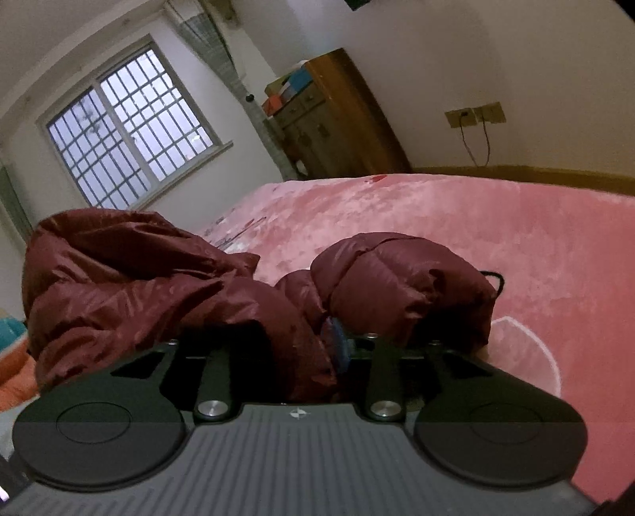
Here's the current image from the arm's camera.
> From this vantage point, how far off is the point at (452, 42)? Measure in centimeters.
Around 82.8 cm
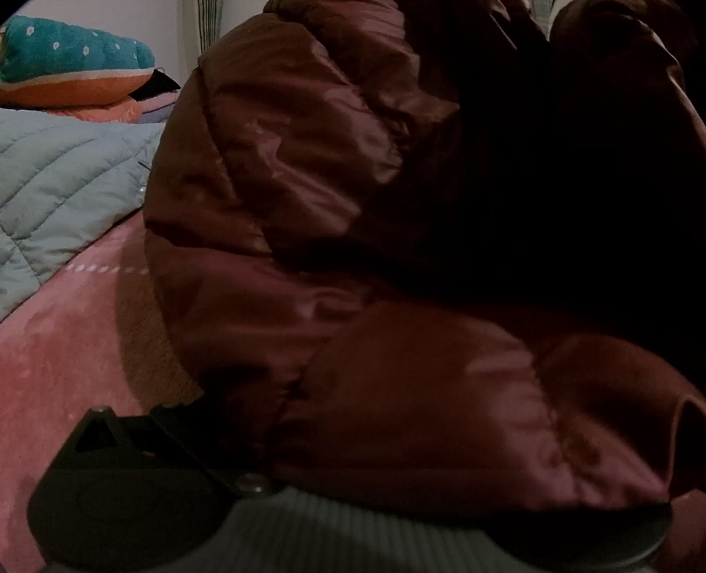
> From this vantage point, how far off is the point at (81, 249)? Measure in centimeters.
Around 25.6 cm
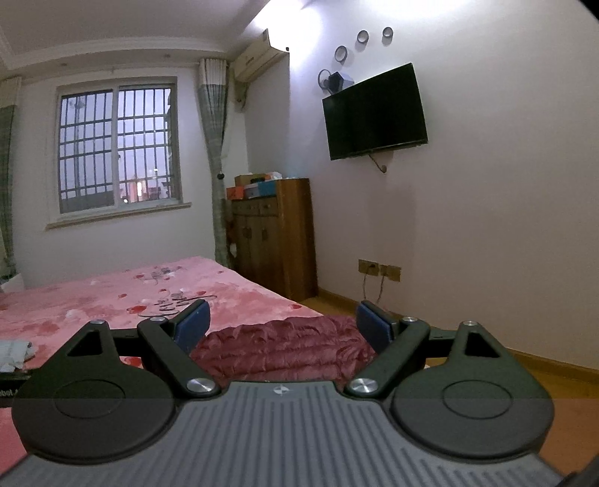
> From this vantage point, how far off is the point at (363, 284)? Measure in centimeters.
Around 171.3 cm
